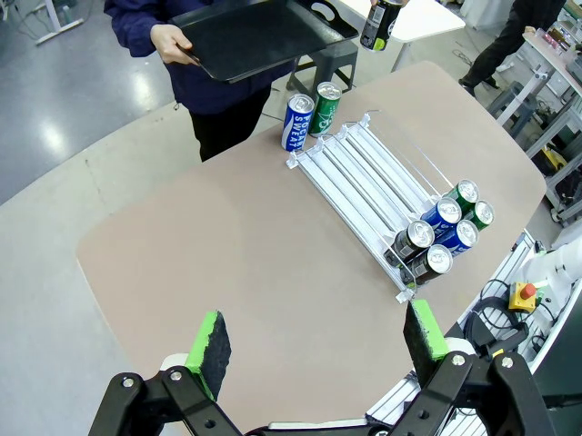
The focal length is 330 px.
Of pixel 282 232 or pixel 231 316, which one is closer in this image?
pixel 231 316

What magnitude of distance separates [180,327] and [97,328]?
101.9 cm

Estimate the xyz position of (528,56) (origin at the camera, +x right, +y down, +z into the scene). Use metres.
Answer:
(2.858, -1.988, 2.852)

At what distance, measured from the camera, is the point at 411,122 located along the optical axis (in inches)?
32.10

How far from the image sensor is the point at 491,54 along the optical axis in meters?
1.801

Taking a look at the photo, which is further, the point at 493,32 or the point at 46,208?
the point at 493,32

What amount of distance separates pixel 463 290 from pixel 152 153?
1.598m

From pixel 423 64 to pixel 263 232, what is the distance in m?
0.796

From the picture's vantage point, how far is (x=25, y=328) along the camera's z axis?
1169 mm

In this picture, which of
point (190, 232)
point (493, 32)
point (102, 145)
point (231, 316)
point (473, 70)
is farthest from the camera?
point (493, 32)

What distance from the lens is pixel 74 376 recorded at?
1137 mm

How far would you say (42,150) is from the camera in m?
1.569

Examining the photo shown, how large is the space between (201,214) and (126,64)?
76.85 inches

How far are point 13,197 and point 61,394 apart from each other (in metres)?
1.137

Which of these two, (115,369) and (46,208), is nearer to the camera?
(115,369)

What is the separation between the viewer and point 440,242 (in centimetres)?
58.1

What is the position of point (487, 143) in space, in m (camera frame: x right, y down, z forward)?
(0.588, -0.236, 0.846)

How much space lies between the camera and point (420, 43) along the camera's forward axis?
2530 millimetres

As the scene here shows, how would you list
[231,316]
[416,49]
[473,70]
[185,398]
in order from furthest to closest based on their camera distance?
[416,49] → [473,70] → [231,316] → [185,398]

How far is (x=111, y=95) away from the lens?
1794mm

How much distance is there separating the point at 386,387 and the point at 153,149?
1616 mm

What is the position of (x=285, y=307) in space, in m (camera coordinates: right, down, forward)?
(-0.009, 0.154, 0.582)

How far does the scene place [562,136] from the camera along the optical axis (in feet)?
6.581
